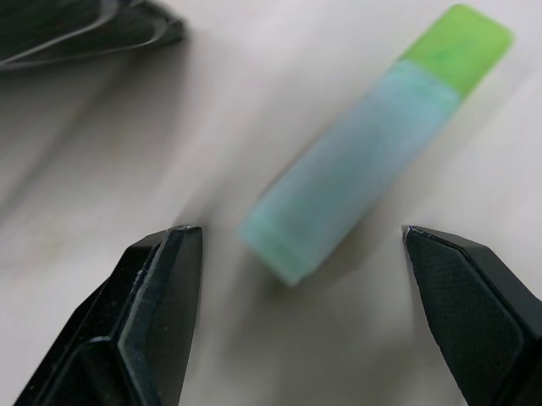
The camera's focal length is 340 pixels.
In this image, the depth of point [465, 217] is roughly 10.1 cm.
The z-distance from the camera to the highlighter located at [364, 161] is 9.4 cm.
Measured point to point, the highlighter located at [364, 161] and point [296, 170] are 1.9 cm apart.
The straight-line distance between point [462, 26] and point [392, 351] is 9.8 cm.
